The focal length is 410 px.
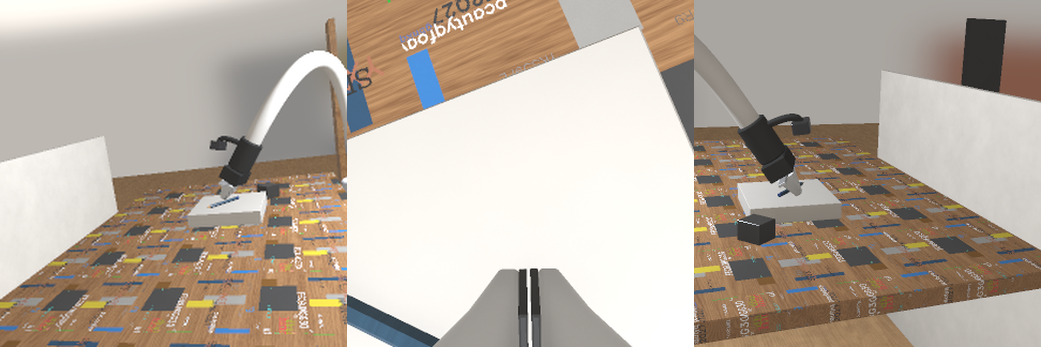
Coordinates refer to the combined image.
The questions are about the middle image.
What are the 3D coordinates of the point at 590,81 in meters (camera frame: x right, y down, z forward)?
(0.023, -0.030, 0.136)

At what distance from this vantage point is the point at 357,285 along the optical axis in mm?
133

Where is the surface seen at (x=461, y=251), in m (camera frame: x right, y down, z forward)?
(-0.019, 0.025, 0.130)

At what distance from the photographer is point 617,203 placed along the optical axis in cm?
12.6

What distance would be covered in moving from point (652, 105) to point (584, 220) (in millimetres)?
42

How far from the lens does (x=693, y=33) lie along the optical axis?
169 millimetres

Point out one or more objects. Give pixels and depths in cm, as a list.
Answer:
- box (475,210): 13.3 cm
- pencil (361,315): 12.3 cm

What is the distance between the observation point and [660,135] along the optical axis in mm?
129

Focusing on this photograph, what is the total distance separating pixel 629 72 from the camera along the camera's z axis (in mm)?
135

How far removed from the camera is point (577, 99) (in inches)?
5.34

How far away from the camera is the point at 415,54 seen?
18.6 cm

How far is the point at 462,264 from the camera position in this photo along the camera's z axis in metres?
0.129

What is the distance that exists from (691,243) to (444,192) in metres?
0.078
